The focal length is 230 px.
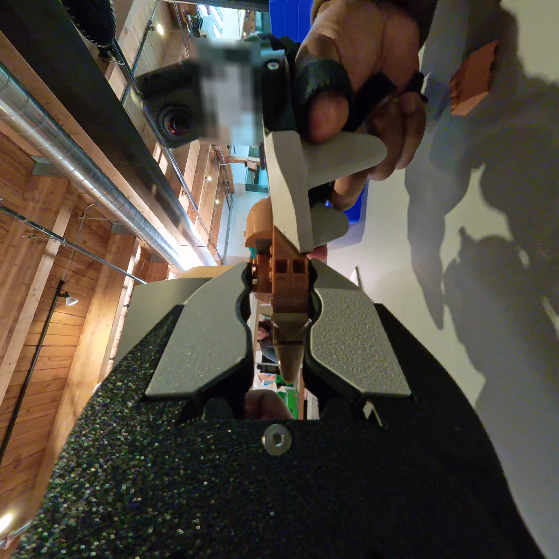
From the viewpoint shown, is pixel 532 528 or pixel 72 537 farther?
pixel 532 528

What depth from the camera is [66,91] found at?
1.920 meters

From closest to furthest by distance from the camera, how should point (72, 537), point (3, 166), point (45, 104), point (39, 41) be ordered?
point (72, 537), point (39, 41), point (45, 104), point (3, 166)

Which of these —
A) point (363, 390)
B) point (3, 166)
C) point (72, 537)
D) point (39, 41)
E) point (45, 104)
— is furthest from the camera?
point (3, 166)

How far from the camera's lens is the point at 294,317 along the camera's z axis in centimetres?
10.3

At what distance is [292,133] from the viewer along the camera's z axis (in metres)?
0.105

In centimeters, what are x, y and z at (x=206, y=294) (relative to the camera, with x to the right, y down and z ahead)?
(-3.1, 0.6, 10.0)

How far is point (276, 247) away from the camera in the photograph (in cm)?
10.8

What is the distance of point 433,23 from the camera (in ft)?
0.612

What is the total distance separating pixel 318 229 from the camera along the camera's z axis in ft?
0.586

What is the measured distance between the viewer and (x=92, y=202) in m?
3.129

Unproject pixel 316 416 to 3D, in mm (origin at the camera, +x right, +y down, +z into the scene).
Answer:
(77, 288, 495)

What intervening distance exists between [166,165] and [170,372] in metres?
5.548

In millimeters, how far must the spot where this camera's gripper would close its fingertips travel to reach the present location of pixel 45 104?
3057

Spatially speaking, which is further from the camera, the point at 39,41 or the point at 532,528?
the point at 39,41

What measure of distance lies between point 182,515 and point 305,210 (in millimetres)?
97

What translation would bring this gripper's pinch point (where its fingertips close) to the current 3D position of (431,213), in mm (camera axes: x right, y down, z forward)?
(113, -39, 29)

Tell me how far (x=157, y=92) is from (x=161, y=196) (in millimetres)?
3700

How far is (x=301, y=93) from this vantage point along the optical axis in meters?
0.109

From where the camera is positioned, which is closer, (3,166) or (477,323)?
(477,323)

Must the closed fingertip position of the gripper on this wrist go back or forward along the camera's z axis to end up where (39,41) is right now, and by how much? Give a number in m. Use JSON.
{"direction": "forward", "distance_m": 1.465}

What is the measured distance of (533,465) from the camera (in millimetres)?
97

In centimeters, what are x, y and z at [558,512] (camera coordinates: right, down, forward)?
(10.4, 8.7, 8.8)

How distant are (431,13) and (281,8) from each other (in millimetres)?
453

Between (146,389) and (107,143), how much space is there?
3257 millimetres

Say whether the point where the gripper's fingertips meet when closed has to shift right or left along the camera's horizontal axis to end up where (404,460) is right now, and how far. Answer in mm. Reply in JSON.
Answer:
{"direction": "right", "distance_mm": 26}

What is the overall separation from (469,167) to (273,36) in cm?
15.7
